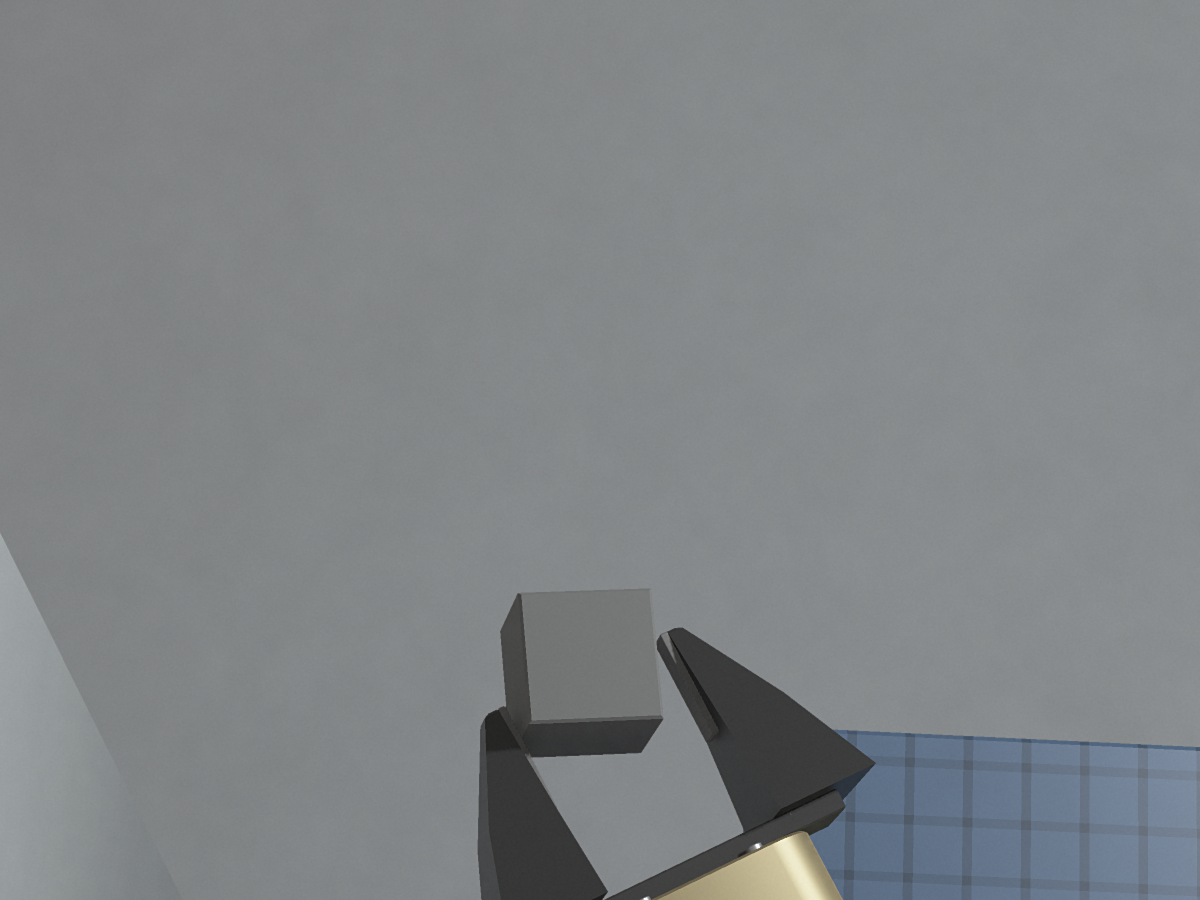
From the lens, the cube near (582,671) is about 0.95 m away.
In this image, the depth of the spot at (454,875) is roughly 2.11 m.
The scene depth at the spot at (1045,42) is 2.29 m.
